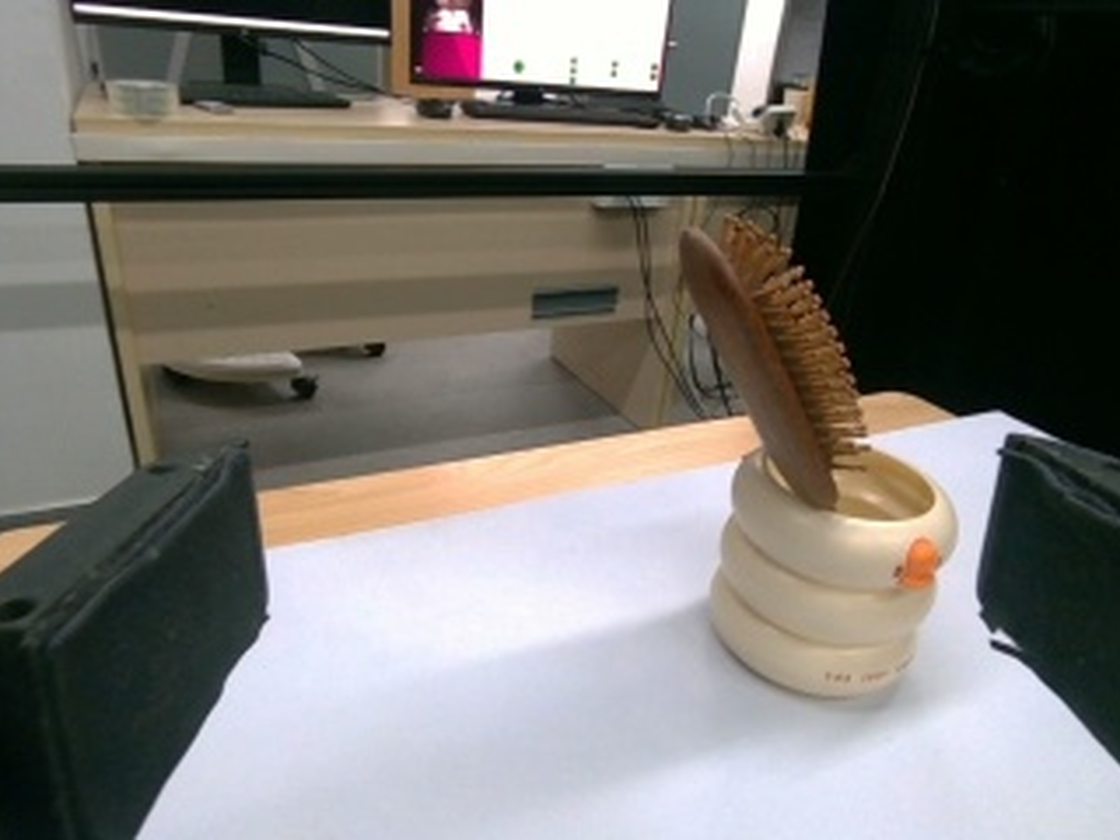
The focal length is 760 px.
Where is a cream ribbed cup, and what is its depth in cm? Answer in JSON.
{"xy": [834, 593], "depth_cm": 33.6}
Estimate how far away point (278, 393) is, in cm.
201.0
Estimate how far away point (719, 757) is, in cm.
32.9
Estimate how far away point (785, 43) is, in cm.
482.6
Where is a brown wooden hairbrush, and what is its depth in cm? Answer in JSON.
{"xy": [775, 355], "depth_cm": 28.3}
